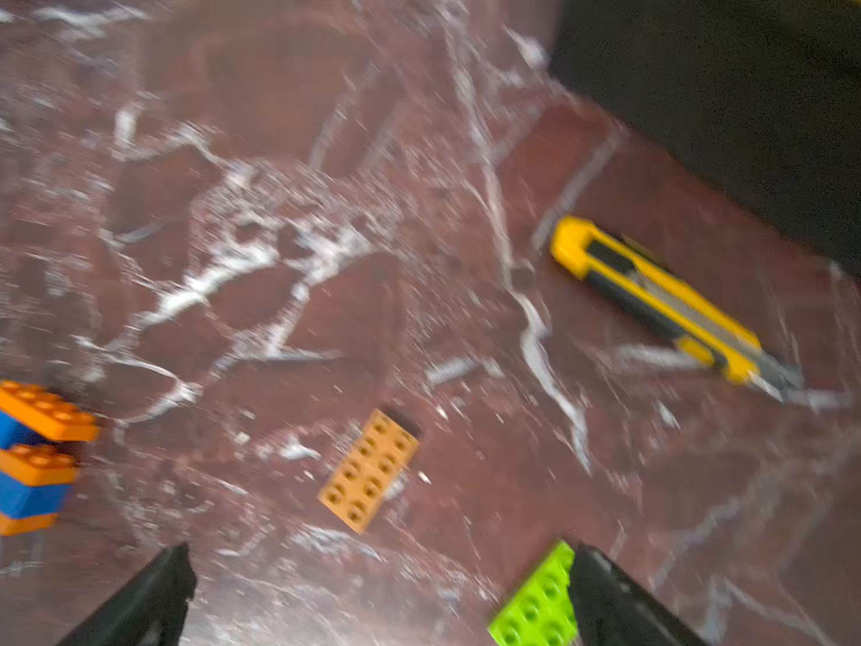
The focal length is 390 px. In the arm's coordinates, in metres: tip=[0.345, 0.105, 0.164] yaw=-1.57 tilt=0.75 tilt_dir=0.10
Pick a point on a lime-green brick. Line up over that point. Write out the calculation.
Lime-green brick: at (532, 629)
Going straight down, the gripper lands at: (401, 504)
Gap right in the picture ≈ 0.072 m
Gap up in the picture ≈ -0.058 m
Picture right, in the arm's axes = (cos(yaw), sin(yaw)) = (cos(-1.57), sin(-1.57)) = (0.001, -1.000)
Picture up, in the arm's axes = (-sin(yaw), cos(yaw)) = (1.000, 0.001)
Move = gap right × picture right + gap up × picture up = 0.072 × (0.001, -1.000) + (-0.058) × (1.000, 0.001) = (-0.058, -0.072) m
Goal = tip + move = (0.345, 0.105) + (-0.058, -0.072) = (0.287, 0.033) m
Length of the move = √((-0.058)² + (-0.072)²) = 0.092 m
Lined up before moving (within 0.02 m)? 0.092 ≥ 0.02, so no
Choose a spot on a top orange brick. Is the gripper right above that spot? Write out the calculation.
Top orange brick: at (51, 415)
Going straight down, the gripper lands at: (401, 504)
Gap right in the picture ≈ -0.228 m
Gap up in the picture ≈ 0.048 m
Picture right, in the arm's axes = (cos(yaw), sin(yaw)) = (cos(-1.57), sin(-1.57)) = (0.001, -1.000)
Picture up, in the arm's axes = (-sin(yaw), cos(yaw)) = (1.000, 0.001)
Move = gap right × picture right + gap up × picture up = -0.228 × (0.001, -1.000) + 0.048 × (1.000, 0.001) = (0.048, 0.228) m
Goal = tip + move = (0.345, 0.105) + (0.048, 0.228) = (0.393, 0.333) m
Length of the move = √(0.048² + 0.228²) = 0.233 m
Lined up (within 0.02 m)? 0.233 ≥ 0.02, so no
